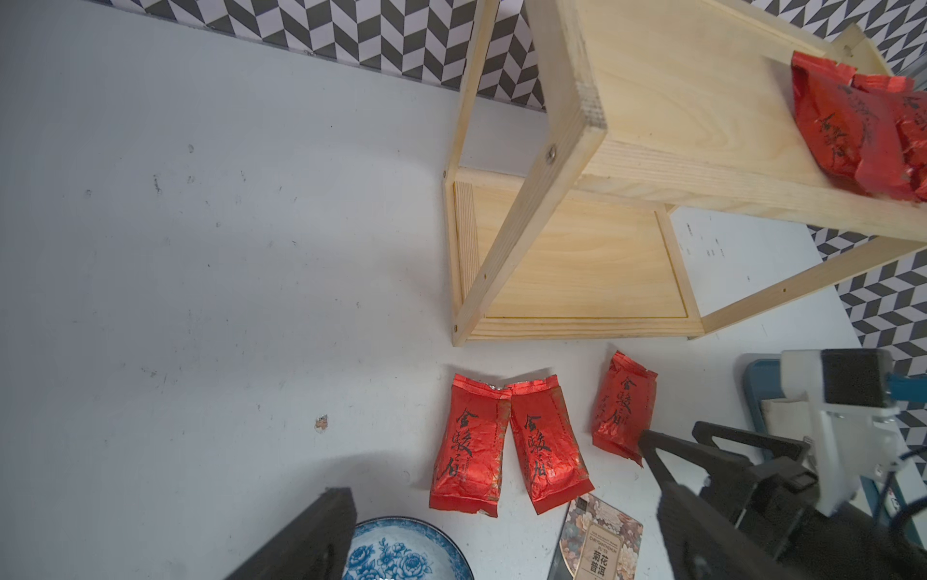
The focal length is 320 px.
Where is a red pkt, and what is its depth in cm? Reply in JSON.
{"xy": [555, 472], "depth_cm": 27.6}
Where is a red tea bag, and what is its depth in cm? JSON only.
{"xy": [468, 464], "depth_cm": 25.6}
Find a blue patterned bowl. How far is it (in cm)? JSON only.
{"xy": [400, 548], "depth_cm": 23.2}
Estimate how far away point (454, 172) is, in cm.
34.1
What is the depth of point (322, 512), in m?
0.08
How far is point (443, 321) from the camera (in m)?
0.32
